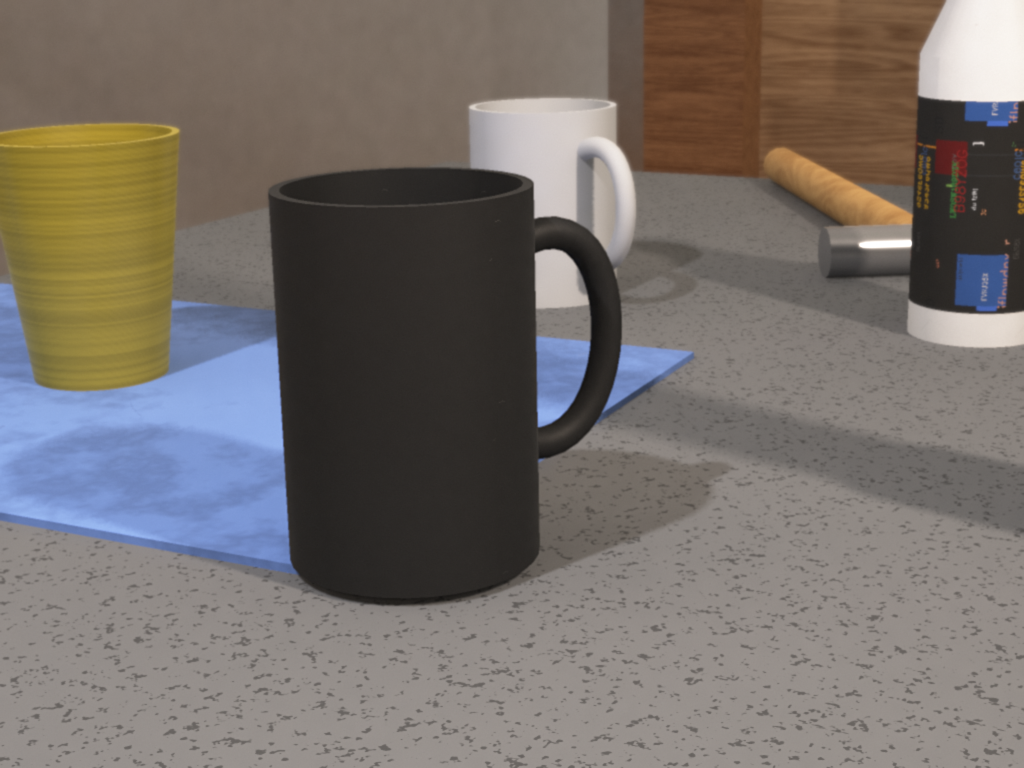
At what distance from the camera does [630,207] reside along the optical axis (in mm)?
768

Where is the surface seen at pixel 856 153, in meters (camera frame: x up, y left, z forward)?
(0.411, -0.614, 2.902)

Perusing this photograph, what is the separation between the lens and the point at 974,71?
686mm

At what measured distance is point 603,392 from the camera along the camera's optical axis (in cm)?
50.3

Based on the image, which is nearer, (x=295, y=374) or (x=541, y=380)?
(x=295, y=374)

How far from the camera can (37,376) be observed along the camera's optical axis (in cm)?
67.3

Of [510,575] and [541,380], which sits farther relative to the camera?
[541,380]

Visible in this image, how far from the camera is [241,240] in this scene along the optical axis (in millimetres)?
1003

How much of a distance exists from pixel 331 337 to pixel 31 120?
3.621m

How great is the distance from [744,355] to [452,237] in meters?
0.307

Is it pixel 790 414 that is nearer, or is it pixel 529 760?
pixel 529 760

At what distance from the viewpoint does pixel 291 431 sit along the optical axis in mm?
457

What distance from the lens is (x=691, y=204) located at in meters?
1.100

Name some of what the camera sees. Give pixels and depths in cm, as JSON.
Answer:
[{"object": "mug", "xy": [421, 373], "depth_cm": 43.4}]

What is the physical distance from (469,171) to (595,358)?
0.070 meters

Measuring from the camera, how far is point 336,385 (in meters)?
0.439

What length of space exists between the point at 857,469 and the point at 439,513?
0.179 m

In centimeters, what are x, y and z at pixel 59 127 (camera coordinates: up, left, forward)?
(10.9, 19.3, 69.5)
